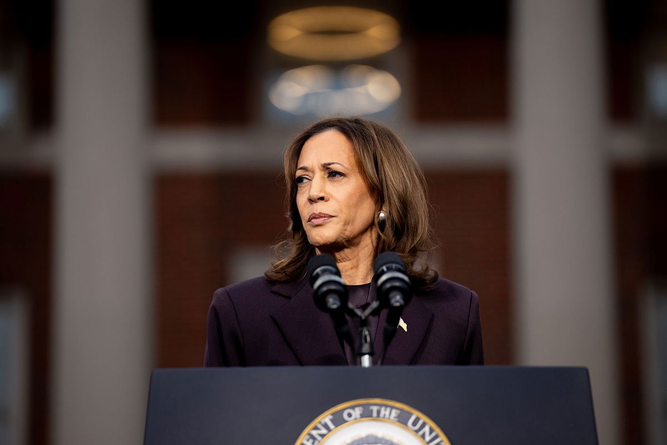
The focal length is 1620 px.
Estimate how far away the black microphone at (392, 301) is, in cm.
383.8
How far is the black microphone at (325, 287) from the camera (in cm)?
378.5
